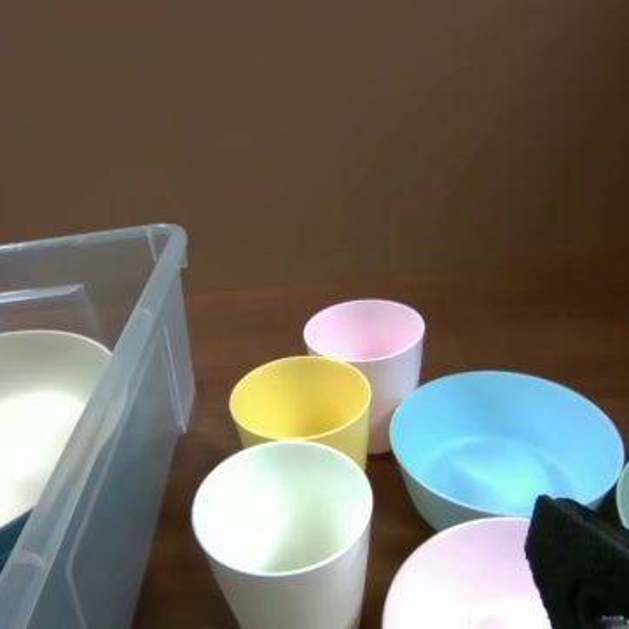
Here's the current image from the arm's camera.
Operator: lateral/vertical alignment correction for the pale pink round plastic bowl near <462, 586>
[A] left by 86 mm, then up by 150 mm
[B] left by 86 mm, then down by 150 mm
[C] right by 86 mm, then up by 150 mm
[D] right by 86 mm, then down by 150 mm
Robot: D
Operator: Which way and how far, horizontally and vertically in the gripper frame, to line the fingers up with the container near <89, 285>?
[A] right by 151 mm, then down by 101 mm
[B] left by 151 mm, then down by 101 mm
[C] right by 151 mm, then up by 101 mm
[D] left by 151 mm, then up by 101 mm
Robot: B
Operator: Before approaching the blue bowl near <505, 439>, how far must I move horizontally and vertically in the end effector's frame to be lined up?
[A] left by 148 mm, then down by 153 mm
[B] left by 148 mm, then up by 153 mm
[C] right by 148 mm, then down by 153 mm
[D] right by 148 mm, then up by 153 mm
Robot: C
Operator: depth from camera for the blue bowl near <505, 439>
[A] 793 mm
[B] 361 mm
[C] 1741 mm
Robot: B
